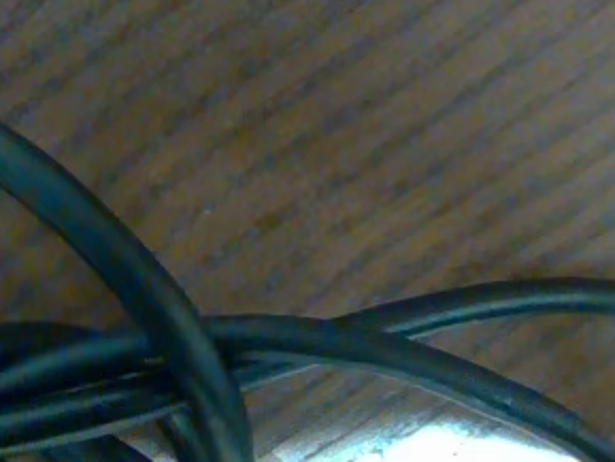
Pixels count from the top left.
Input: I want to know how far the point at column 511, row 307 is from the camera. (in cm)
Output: 9.1 cm
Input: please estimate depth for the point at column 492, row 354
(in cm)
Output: 9.4 cm
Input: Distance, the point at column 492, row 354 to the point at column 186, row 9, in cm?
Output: 6.0 cm
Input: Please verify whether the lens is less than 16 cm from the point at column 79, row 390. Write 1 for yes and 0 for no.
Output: 1
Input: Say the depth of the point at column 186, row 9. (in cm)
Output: 8.3 cm
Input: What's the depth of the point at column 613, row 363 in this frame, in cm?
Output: 9.5 cm
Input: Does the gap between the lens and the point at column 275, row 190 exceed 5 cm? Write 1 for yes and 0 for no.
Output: 1
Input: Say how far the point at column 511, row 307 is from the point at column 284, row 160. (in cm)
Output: 3.6 cm
